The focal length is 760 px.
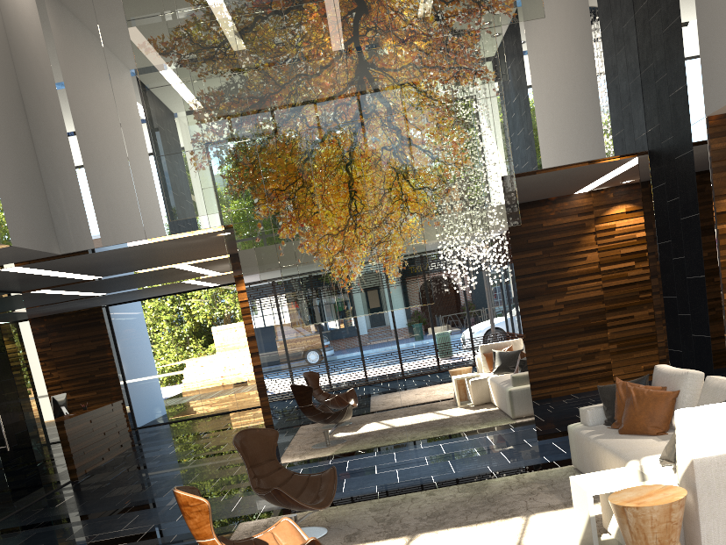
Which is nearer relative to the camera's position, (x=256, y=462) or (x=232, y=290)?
(x=256, y=462)

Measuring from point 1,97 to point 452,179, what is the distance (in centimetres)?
428

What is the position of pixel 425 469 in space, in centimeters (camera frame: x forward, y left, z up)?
(761, -65, -200)

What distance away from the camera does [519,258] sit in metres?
11.0

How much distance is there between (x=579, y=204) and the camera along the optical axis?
1107 centimetres

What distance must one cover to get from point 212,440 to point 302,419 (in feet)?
17.5

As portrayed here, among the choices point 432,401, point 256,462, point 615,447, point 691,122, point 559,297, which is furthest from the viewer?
point 559,297

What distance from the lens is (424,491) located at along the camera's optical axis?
21.7 feet

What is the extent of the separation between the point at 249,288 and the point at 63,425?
16.6ft

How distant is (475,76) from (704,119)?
2004mm

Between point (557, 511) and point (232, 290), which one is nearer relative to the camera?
point (557, 511)

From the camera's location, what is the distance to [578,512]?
4.44 meters

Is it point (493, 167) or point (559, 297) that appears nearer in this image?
point (493, 167)

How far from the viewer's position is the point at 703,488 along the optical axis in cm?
373

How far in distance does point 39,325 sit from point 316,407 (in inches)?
436

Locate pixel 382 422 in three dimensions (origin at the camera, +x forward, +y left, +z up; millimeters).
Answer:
(8052, -208, -1593)

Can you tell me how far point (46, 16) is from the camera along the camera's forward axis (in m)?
8.30

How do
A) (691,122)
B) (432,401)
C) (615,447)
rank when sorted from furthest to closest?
(432,401) > (691,122) > (615,447)

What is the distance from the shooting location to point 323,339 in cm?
811

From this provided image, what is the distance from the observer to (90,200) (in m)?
8.21

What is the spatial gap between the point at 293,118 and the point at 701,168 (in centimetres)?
364

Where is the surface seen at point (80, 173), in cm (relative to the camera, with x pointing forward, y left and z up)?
(822, 286, 95)

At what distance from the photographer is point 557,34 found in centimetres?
822
